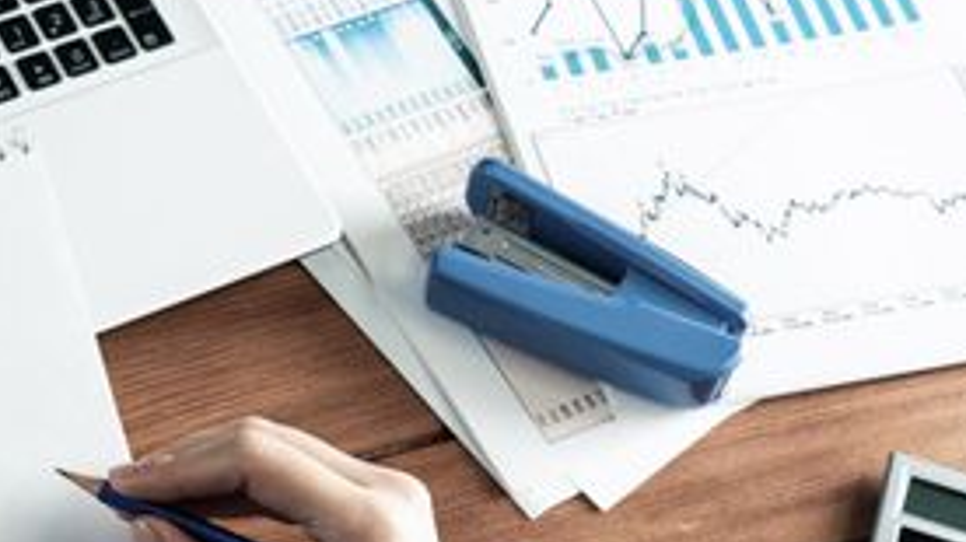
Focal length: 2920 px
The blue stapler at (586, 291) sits 99 centimeters from the camera.
